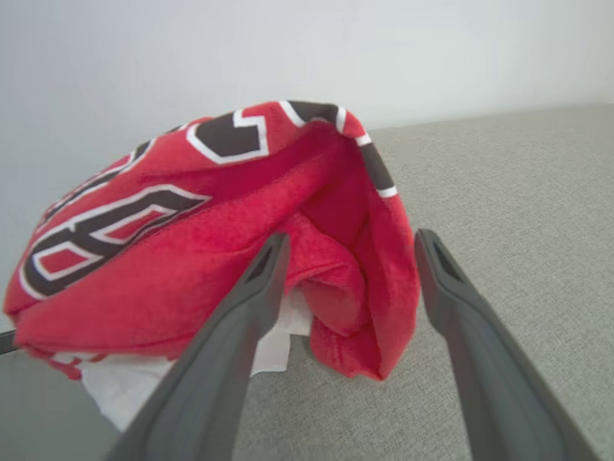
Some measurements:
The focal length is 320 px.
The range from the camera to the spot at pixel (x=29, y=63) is 26.9 cm.
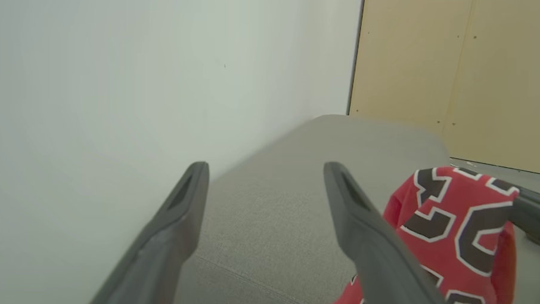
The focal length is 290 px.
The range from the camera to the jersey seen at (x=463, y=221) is 18.5 cm.
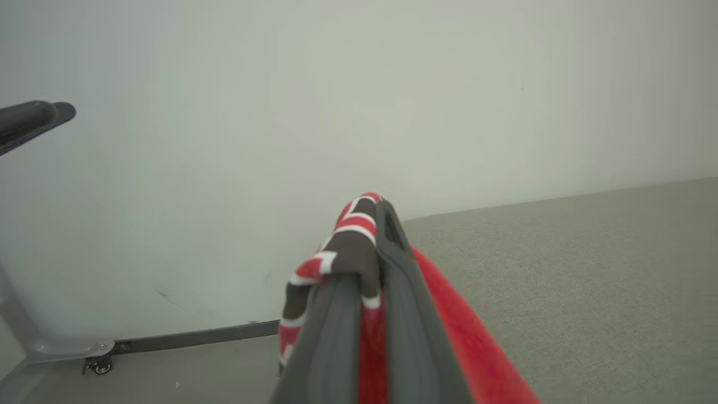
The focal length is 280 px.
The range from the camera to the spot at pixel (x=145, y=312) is 67.2 cm.
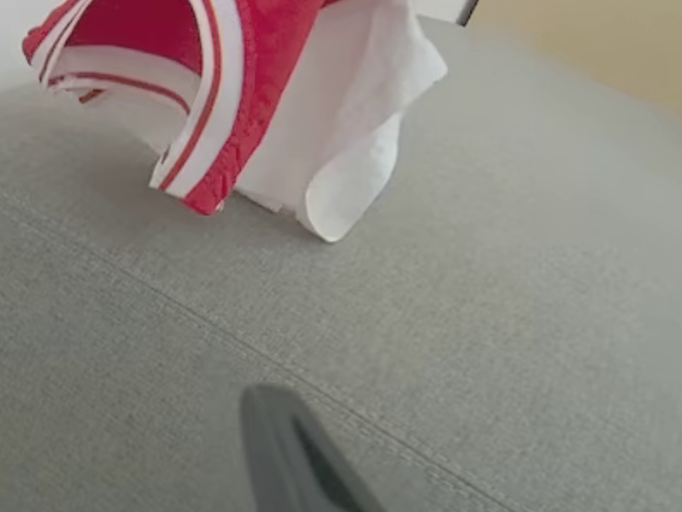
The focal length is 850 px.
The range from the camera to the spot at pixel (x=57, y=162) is 43.7 cm.
